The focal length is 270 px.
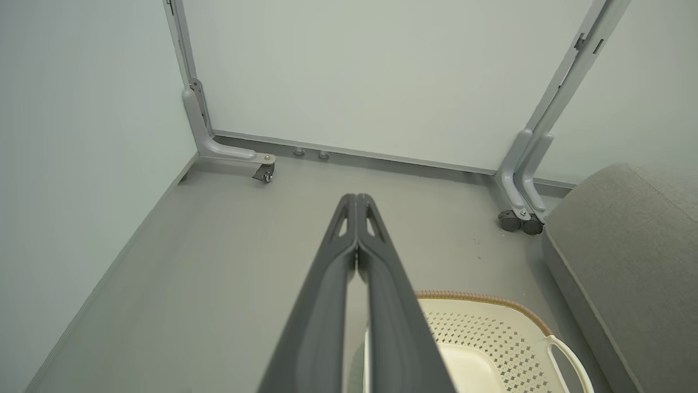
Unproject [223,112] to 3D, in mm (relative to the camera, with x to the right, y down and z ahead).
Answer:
(-380, -225, 795)

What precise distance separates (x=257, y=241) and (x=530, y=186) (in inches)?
32.34

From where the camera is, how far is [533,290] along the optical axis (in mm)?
637

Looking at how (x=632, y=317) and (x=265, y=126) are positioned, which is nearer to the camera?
(x=632, y=317)

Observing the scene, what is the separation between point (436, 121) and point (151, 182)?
0.732 m

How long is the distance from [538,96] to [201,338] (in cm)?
97.5

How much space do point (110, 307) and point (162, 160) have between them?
1.020 feet

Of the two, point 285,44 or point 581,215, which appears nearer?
point 581,215

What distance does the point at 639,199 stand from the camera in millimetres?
450

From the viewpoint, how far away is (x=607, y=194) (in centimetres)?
50.3

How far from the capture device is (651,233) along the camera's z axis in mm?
414

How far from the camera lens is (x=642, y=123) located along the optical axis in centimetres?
73.7

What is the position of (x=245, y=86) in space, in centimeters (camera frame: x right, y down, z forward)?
(-29.4, -28.1, 74.1)

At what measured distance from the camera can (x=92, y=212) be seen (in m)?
0.413

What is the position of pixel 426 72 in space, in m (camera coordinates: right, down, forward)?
(0.196, -0.298, 0.696)

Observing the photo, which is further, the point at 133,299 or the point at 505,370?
the point at 133,299

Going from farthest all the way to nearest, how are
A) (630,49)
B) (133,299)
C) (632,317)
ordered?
(630,49) → (133,299) → (632,317)

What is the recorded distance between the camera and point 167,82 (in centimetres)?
56.8

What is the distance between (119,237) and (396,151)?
0.715 m

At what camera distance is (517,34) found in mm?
629

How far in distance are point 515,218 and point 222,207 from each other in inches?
31.91

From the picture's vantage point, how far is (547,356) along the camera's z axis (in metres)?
0.392

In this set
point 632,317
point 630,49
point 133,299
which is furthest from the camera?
point 630,49
